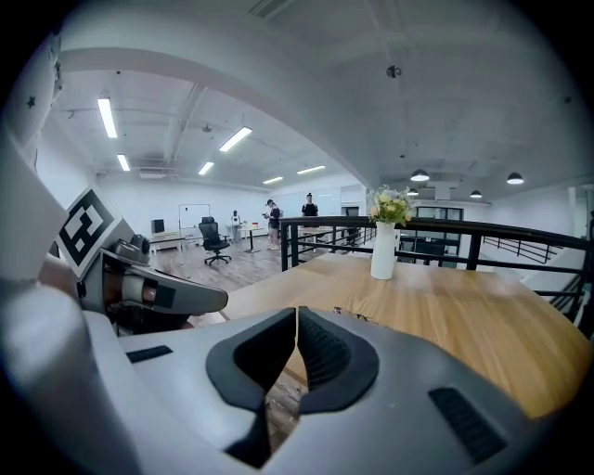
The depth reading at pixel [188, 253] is 3.72 meters.
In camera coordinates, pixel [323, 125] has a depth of 1.68 meters.
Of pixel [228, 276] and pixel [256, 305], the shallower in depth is pixel [256, 305].
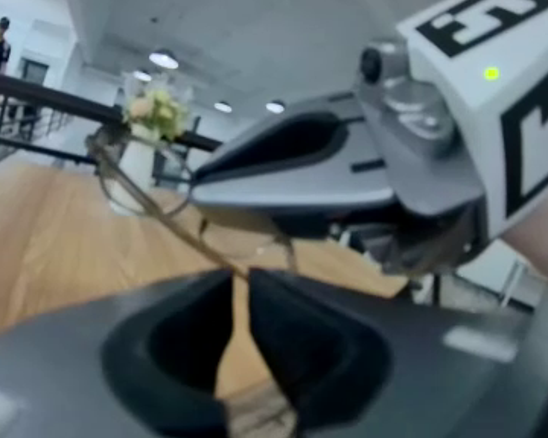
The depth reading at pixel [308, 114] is 0.12 meters.
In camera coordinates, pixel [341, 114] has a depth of 0.11 meters.
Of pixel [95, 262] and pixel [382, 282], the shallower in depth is pixel [95, 262].
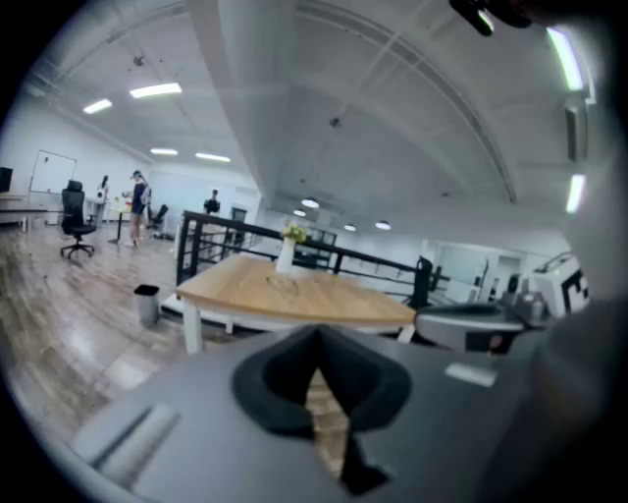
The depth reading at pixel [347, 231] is 8.01 meters.
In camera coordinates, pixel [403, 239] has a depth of 6.29 meters.
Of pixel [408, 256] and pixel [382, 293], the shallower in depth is pixel [382, 293].
